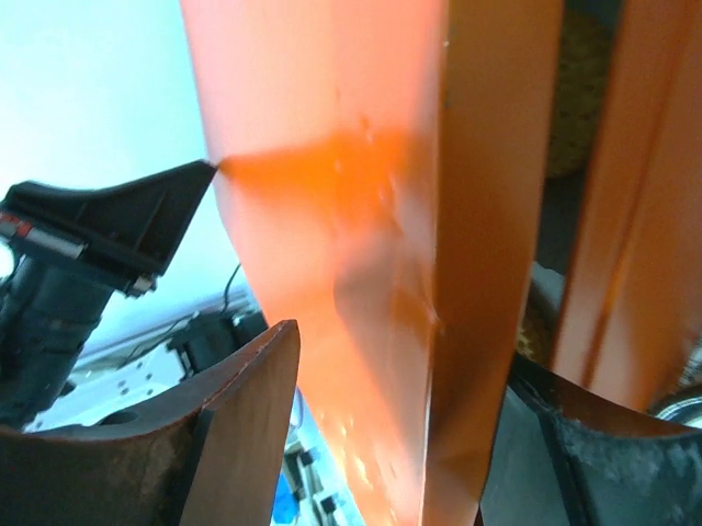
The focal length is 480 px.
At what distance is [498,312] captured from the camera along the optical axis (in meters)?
0.087

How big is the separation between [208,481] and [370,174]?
2.48 inches

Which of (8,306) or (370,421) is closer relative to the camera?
(370,421)

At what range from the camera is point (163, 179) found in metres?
0.336

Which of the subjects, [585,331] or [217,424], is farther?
[585,331]

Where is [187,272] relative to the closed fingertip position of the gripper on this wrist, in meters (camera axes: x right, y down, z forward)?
(-0.313, -0.002, 0.755)

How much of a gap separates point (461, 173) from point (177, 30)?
68.5cm

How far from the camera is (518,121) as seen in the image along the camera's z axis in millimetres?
70

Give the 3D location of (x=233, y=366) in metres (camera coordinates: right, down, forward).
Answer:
(-0.025, 0.022, 0.104)

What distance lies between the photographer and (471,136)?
0.231 feet

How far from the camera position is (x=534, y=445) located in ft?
0.243

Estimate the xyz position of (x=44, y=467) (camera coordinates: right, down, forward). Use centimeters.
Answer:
(-2.8, 1.9, 4.5)

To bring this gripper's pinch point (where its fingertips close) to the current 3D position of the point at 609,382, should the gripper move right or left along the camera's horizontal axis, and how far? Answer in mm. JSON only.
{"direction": "right", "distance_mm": 64}

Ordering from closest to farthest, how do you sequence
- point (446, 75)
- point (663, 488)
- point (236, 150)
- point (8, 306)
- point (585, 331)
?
1. point (663, 488)
2. point (446, 75)
3. point (585, 331)
4. point (236, 150)
5. point (8, 306)

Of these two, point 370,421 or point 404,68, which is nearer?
point 404,68

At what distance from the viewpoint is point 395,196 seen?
89 mm

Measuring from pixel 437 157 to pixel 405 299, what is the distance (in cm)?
3.3

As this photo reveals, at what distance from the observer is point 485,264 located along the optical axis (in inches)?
3.20

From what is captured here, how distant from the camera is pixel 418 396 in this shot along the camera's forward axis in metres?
0.100

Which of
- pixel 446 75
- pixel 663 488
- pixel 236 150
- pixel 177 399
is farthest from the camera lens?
pixel 236 150

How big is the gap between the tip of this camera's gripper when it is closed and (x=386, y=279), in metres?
0.050

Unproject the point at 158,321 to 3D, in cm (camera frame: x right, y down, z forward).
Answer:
(-36.8, 11.3, 93.0)

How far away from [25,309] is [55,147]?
1.475 feet

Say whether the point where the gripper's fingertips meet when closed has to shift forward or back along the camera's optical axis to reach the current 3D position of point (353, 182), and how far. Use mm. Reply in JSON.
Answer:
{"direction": "back", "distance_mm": 41}

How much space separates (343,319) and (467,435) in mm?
53

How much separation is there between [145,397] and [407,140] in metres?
0.569

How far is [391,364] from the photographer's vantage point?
0.364 feet
